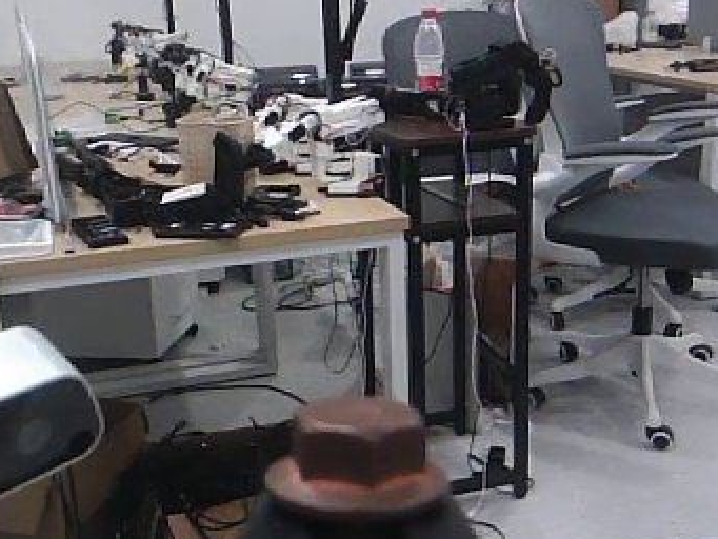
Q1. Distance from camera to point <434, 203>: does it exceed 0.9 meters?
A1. yes

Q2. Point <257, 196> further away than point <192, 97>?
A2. no

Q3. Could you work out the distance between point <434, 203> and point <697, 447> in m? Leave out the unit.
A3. 0.92

